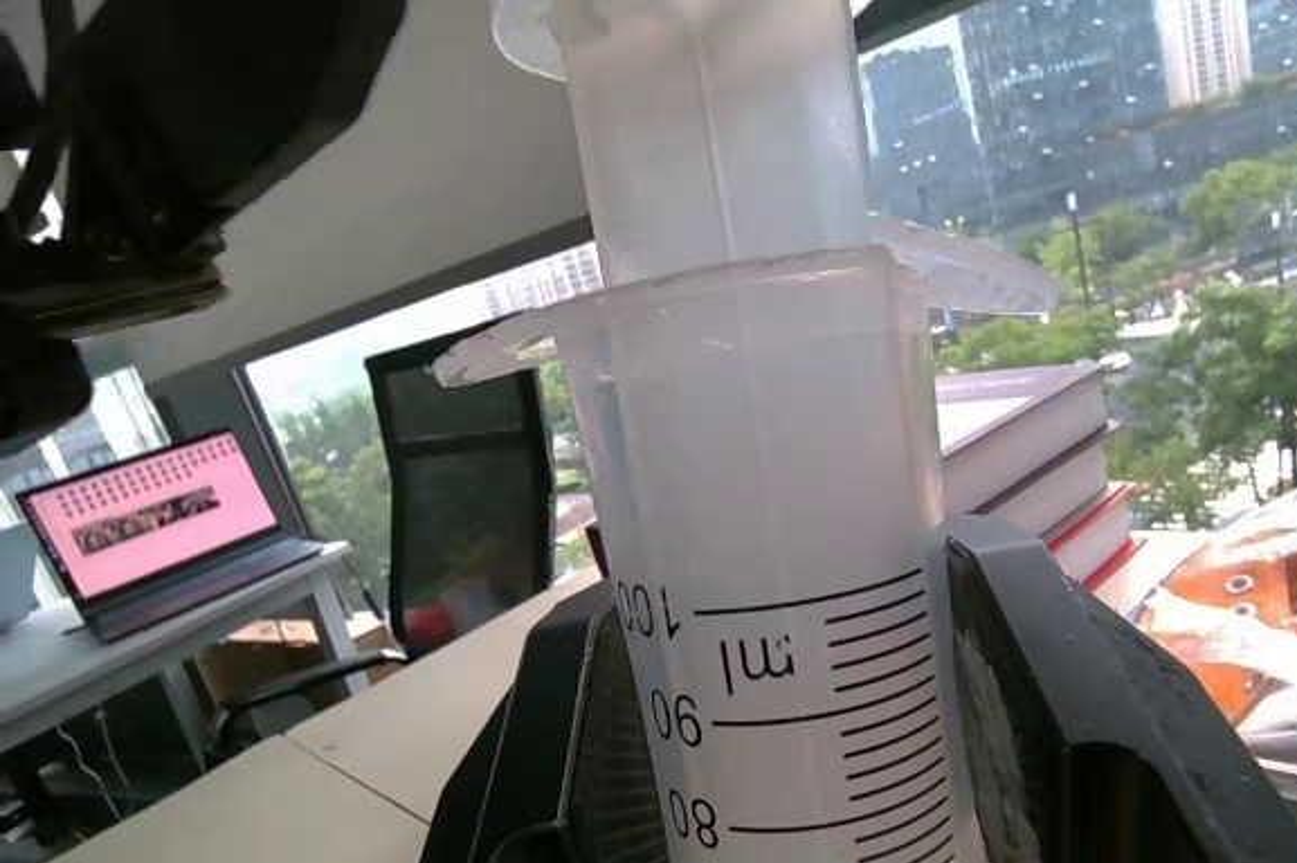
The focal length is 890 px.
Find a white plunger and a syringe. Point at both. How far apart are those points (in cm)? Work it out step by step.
White plunger: pixel (709, 124), depth ~ 7.6 cm
Syringe: pixel (787, 610), depth ~ 8.0 cm
Gap in the image plane ~ 4.3 cm
Depth gap = 8.0 - 7.6 = 0.4 cm
Straight-line distance = sqrt(gap in the image plane**2 + depth gap**2) = sqrt(4.3**2 + 0.4**2) = 4.3 cm
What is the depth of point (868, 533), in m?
0.081
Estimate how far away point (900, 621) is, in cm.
8.4
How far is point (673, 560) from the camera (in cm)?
8.2
